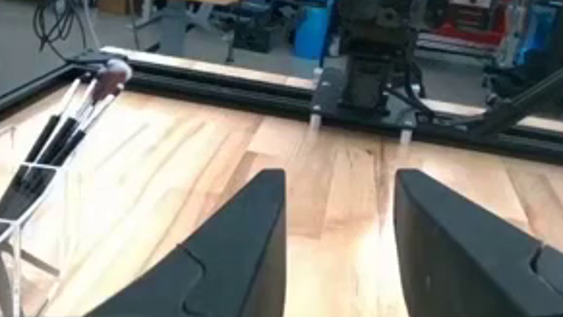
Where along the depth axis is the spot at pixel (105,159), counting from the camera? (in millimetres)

589 millimetres

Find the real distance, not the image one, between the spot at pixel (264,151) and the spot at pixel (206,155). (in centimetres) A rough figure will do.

6 centimetres

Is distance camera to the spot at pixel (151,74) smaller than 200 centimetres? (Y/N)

Y

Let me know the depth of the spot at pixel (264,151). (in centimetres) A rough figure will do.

65 centimetres

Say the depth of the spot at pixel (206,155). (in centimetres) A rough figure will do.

63 centimetres

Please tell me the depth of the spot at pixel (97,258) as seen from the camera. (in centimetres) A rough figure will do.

45 centimetres

